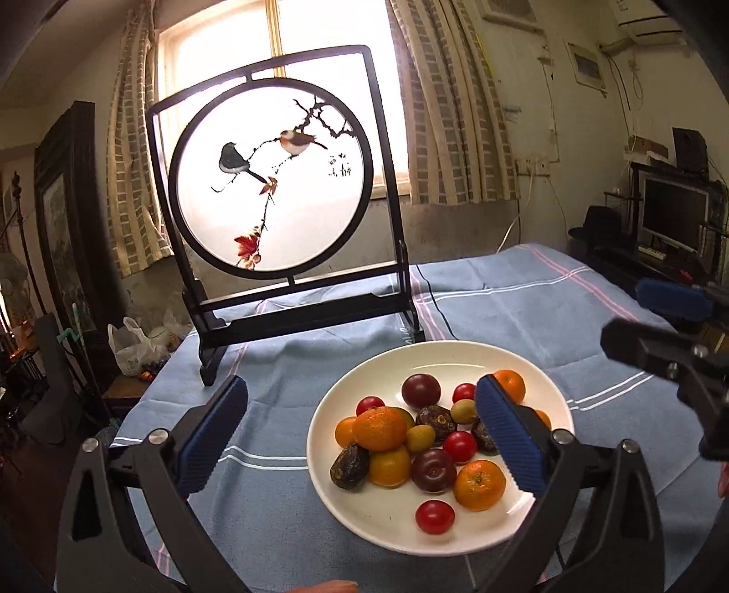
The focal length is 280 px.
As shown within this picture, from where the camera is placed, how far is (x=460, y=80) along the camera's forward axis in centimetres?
71.0

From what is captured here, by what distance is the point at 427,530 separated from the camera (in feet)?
0.493

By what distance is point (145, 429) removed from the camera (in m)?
0.280

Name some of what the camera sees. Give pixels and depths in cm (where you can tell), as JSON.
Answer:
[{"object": "white plastic bag", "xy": [132, 347], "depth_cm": 85.6}, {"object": "black cable", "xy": [434, 300]}, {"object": "black-framed round bird screen", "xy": [274, 192], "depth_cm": 35.9}, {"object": "monitor", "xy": [675, 219]}, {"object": "white plate", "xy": [537, 390], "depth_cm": 24.6}]

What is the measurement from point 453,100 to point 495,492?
104.1 centimetres

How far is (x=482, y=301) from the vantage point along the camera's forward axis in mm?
477

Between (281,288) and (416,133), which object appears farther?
(416,133)

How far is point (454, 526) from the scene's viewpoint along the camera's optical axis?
158 millimetres

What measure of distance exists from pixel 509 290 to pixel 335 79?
103.2cm

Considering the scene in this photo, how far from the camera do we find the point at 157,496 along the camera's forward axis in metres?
0.039

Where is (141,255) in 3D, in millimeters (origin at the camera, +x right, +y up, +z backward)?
(-855, 173, -838)

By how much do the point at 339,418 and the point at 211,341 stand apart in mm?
281

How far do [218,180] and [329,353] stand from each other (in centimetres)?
30.7

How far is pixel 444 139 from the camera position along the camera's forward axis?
2.557 ft

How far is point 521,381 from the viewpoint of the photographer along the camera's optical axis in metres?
0.244

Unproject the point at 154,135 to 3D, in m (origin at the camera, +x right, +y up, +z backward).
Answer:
(-0.313, 0.250, -0.283)

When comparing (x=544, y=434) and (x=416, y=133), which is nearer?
(x=544, y=434)

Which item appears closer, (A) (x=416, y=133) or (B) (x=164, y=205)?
(B) (x=164, y=205)
